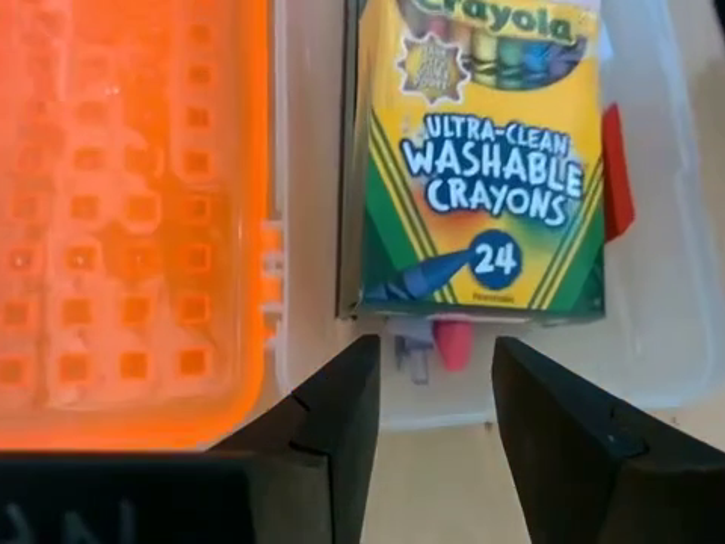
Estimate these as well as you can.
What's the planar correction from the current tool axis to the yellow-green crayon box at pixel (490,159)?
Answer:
right: 0.6 inches, up: 1.6 inches
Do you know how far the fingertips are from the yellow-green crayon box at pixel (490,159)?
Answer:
2.4 inches
